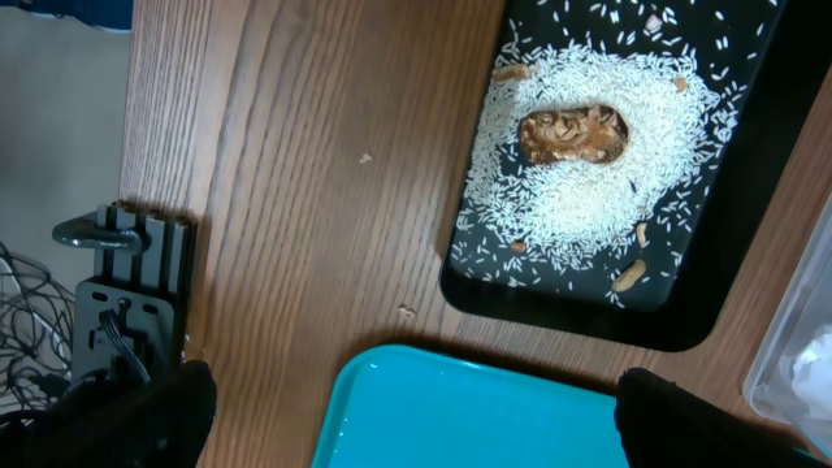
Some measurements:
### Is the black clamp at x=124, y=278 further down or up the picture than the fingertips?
Up.

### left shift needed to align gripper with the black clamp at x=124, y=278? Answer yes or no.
Yes.

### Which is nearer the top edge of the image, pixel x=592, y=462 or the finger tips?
The finger tips.

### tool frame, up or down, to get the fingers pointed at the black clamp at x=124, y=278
Down.

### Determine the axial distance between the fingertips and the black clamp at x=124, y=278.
180 mm.

